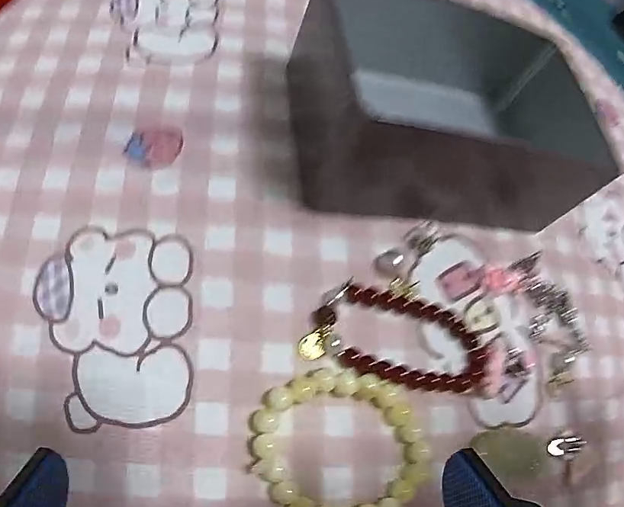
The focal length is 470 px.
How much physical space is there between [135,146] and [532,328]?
208mm

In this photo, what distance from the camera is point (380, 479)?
0.543ft

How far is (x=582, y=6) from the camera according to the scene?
1.14 meters

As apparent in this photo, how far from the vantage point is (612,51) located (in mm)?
1061

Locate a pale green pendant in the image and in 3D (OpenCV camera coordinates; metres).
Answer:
[511,453], at (0.094, 0.087, 0.186)

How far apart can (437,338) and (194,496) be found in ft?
0.39

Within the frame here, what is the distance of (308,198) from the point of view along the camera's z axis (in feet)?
0.66

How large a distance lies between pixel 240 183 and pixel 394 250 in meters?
0.07

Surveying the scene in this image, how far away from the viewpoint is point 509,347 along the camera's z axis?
0.21 meters

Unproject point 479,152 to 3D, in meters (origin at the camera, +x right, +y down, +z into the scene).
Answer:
(0.063, -0.039, 0.166)

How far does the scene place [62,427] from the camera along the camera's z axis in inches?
5.51

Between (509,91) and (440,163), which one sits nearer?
(440,163)

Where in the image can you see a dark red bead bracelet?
[400, 337]

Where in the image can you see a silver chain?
(552, 304)

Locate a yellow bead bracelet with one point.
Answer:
(336, 449)

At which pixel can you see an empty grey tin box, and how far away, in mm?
(439, 97), 261 mm

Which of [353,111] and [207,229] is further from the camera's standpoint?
[207,229]

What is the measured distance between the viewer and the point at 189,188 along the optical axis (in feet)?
0.63

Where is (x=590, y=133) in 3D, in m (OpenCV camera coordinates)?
(0.144, -0.066, 0.206)

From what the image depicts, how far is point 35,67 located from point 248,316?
17.1 cm

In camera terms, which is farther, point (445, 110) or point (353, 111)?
point (445, 110)

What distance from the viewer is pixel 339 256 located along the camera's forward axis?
199 mm
